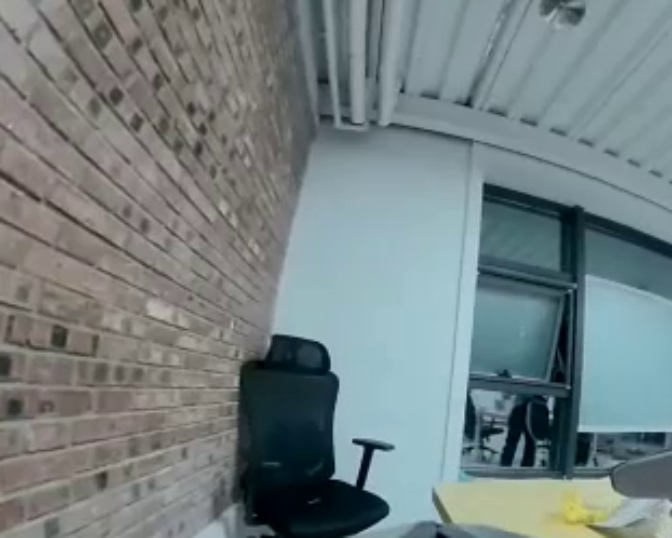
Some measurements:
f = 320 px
I want to know how far pixel (x=225, y=256) is from the camera. In feet, please. Just the number.
Answer: 4.2
I want to know how far pixel (x=137, y=344) is from the camera. In feet, please. Just the number.
Answer: 2.6
I want to know how far pixel (x=137, y=441) is from the camera. In feet, please. Just the number.
Answer: 2.5
I want to know how far pixel (x=305, y=435) is from the camera. In feet, please. Just the number.
Answer: 4.8
I want to know how far pixel (x=627, y=145) is from the camera. In feet, please. Just the number.
Answer: 6.3
